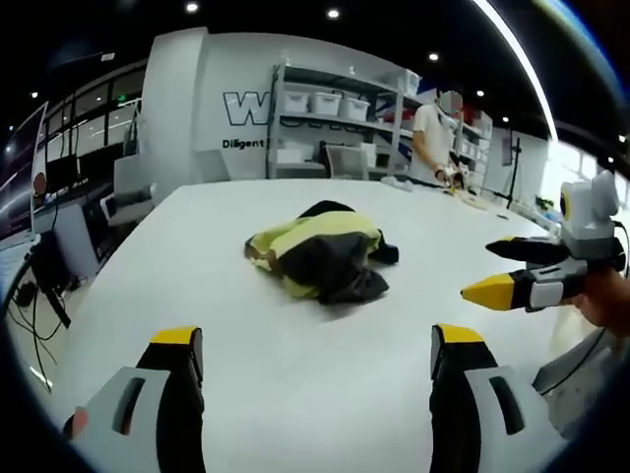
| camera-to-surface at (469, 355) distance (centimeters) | 6 |
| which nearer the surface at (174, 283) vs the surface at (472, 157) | surface at (174, 283) |
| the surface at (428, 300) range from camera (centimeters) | 30 |
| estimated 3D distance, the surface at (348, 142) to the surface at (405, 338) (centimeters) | 299 |
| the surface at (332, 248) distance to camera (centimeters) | 27 |
